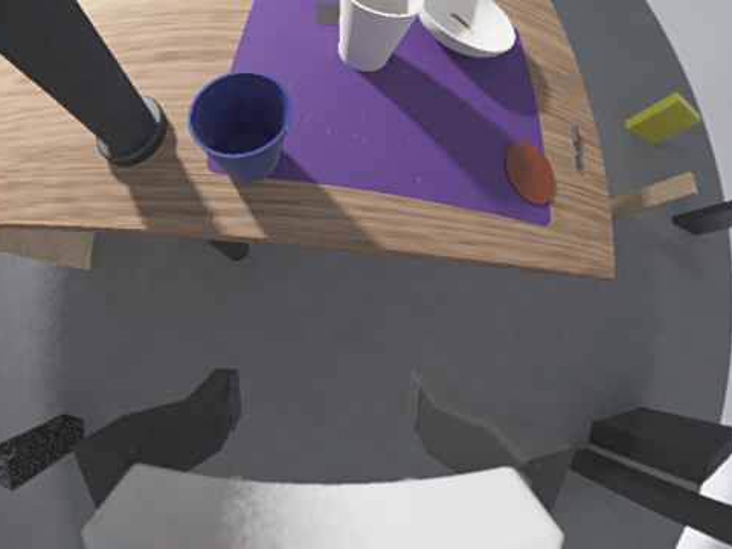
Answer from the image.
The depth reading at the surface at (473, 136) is 403 mm.
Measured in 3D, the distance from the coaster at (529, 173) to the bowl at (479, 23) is 266 mm.
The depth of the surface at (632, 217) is 1670 mm.
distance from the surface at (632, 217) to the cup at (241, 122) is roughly 2283 mm
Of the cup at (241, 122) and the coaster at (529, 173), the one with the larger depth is the coaster.
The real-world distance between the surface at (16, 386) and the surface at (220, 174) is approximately 1599 mm.
